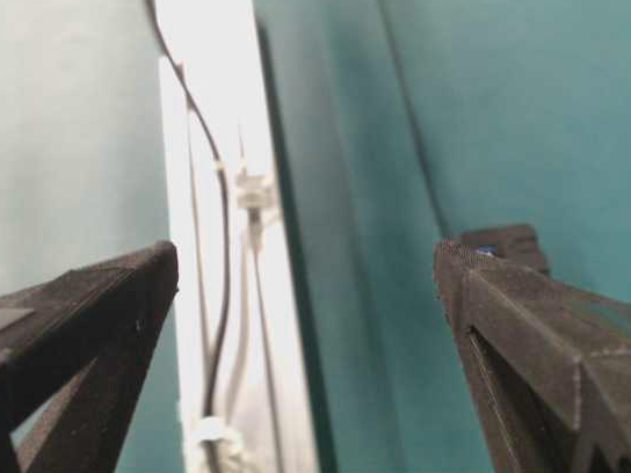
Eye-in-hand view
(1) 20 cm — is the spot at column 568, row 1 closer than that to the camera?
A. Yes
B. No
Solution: B
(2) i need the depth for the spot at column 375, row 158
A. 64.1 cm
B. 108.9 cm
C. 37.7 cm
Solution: C
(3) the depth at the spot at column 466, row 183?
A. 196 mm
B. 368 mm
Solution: B
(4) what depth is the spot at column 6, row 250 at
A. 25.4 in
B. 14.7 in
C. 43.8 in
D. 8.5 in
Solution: B
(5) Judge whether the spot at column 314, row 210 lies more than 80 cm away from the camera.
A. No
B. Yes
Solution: A
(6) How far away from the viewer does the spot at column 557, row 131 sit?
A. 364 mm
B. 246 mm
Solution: A
